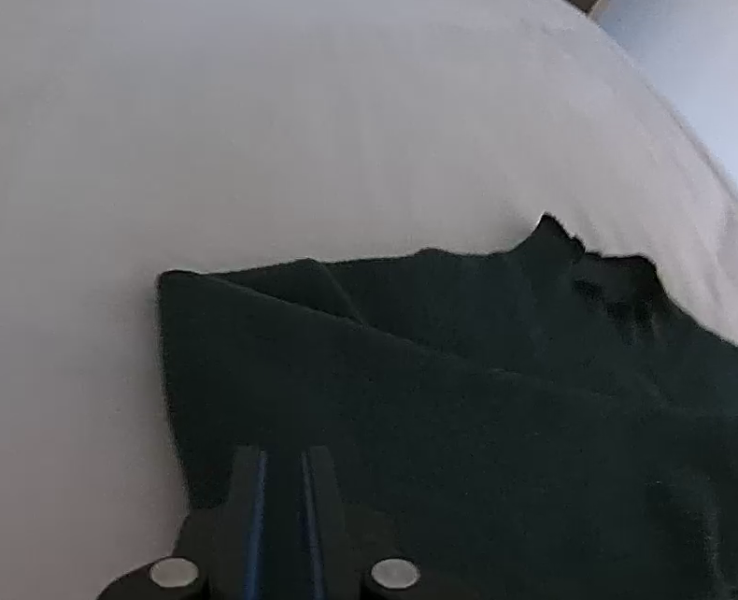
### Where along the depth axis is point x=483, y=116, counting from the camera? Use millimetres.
approximately 436 millimetres

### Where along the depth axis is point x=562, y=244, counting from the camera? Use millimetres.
approximately 329 millimetres

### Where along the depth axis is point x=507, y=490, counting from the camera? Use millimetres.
approximately 197 millimetres

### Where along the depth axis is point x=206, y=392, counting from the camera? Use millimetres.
approximately 172 millimetres

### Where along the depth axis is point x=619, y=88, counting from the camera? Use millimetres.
approximately 759 millimetres

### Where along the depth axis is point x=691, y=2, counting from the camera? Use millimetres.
approximately 1573 millimetres

